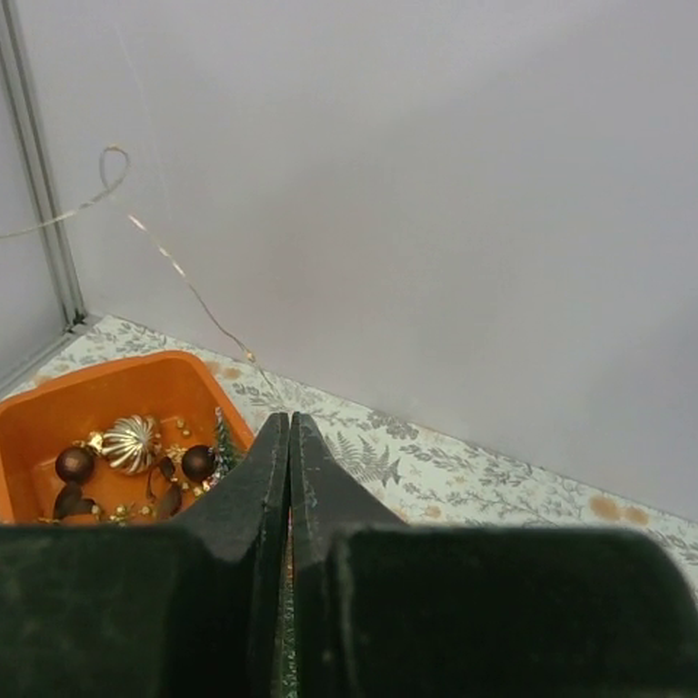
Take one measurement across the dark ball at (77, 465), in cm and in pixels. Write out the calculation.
Actual size ≈ 4.6 cm
Edges: (55, 465), (93, 465)
Size in the image = 93 − 55 = 38 px
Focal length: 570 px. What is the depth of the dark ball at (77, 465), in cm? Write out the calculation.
Distance = focal length × actual size ÷ size in the image = 570 × 4.6 ÷ 38 = 69.0 cm
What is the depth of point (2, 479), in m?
0.619
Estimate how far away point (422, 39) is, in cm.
55.6
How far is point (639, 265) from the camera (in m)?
0.592
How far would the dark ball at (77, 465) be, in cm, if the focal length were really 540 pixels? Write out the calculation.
Distance = focal length × actual size ÷ size in the image = 540 × 4.6 ÷ 38 = 65.4 cm
